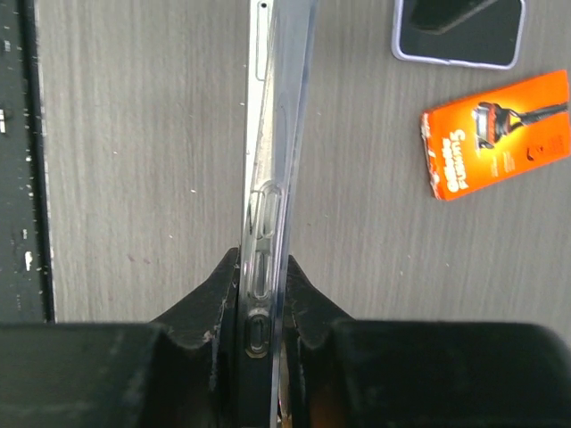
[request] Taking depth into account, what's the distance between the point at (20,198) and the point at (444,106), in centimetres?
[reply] 41.8 centimetres
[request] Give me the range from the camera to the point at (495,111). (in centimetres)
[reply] 43.0 centimetres
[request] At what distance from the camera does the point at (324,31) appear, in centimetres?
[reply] 37.4 centimetres
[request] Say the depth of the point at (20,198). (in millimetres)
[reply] 325 millimetres
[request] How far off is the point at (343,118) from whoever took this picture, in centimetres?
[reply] 40.0 centimetres
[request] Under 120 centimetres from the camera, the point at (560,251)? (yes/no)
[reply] Yes
